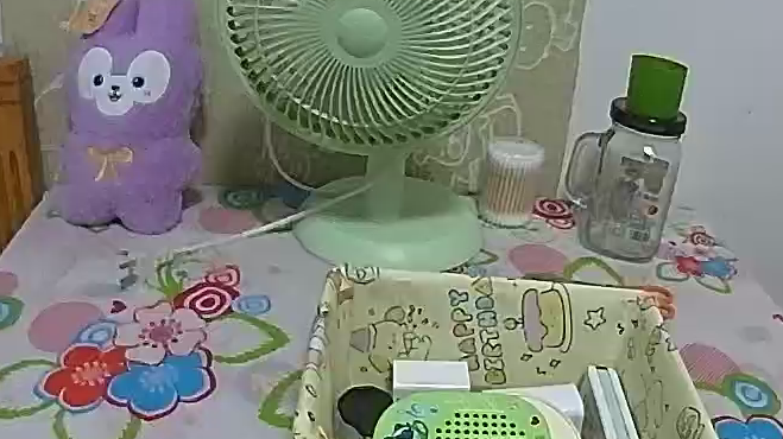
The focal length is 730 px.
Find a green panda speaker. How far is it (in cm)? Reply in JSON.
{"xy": [473, 427], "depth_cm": 36.0}
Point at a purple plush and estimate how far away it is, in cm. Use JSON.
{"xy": [132, 113], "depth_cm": 61.3}
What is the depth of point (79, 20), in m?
0.637
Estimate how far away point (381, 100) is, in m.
0.501
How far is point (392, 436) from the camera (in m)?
0.358
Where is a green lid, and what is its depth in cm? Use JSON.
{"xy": [656, 84], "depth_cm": 57.6}
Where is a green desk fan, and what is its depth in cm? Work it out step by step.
Position in the image: (372, 71)
Edges: (229, 53), (503, 78)
Apparent size = √((503 - 229)² + (78 - 53)²) = 275 px
Real size ≈ 20.1 cm
Distance = focal length × real size / apparent size = 730 × 20.1 / 275 = 53.4 cm
